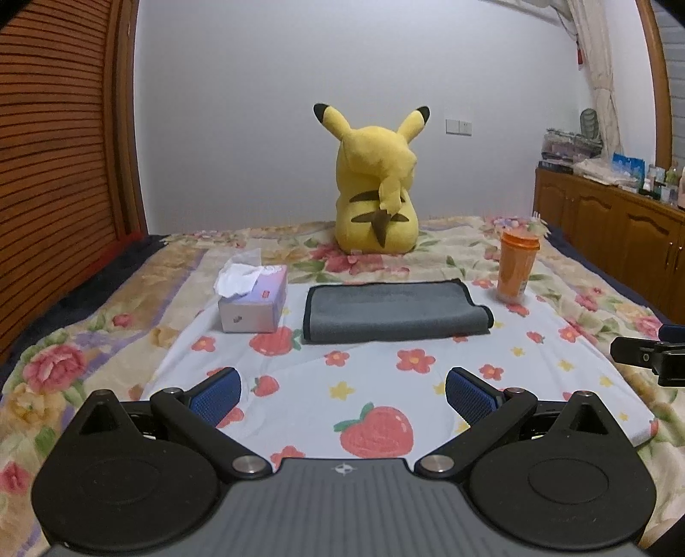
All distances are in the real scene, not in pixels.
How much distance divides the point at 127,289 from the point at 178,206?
1.361 meters

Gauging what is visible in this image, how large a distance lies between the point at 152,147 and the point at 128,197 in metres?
1.089

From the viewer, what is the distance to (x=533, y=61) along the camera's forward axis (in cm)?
138.2

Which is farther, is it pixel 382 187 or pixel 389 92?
pixel 389 92

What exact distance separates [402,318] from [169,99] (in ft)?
6.248

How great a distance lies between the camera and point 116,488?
0.135 feet

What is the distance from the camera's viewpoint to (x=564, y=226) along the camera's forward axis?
1.541 metres

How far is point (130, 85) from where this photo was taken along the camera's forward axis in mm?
1273

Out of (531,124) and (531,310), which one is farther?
(531,124)

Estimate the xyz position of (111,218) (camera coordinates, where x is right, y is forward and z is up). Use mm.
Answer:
(-710, 749, 236)

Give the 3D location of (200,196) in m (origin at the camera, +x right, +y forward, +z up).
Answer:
(-0.885, 1.719, 0.607)

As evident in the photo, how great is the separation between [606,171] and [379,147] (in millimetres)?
1402

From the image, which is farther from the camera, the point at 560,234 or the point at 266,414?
the point at 560,234

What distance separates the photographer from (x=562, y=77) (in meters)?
1.404

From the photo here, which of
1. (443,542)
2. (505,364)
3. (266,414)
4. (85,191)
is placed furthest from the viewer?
(85,191)

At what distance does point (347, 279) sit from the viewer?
0.733 m

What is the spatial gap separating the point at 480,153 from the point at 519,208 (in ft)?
1.565

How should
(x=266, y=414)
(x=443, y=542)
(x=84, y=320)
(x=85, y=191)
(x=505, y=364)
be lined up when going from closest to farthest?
1. (x=443, y=542)
2. (x=266, y=414)
3. (x=505, y=364)
4. (x=84, y=320)
5. (x=85, y=191)

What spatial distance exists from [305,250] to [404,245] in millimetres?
290

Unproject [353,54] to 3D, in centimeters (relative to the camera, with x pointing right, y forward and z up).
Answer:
(3.9, 141.0, 135.4)

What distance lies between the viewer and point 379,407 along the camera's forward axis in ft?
1.148

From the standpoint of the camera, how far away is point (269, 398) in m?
0.361

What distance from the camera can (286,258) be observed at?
2.872 feet
